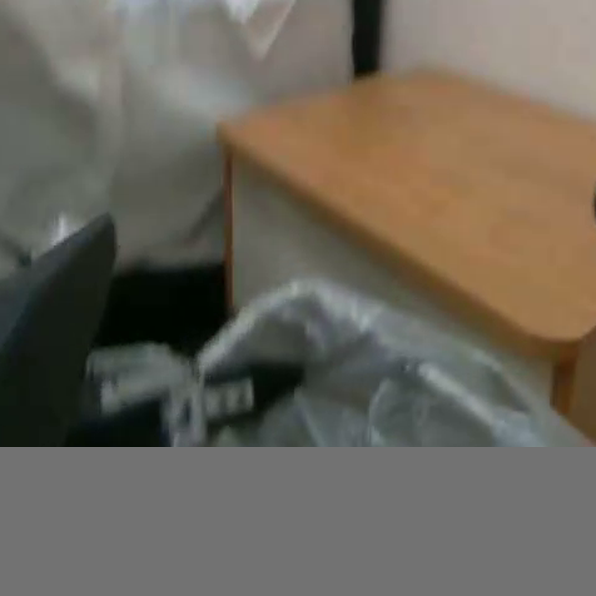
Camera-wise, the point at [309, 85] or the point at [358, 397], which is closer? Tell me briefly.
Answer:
Should be the point at [358, 397].
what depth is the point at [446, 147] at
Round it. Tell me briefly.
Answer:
Approximately 59 cm.
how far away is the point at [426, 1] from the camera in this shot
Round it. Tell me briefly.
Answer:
Around 79 cm.
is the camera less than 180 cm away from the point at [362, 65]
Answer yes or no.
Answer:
yes
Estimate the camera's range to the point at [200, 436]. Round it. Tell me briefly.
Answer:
Somewhere near 33 cm.
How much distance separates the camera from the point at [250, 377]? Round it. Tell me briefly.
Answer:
Roughly 35 cm from the viewpoint.
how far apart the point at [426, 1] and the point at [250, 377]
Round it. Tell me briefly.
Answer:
Close to 57 cm.
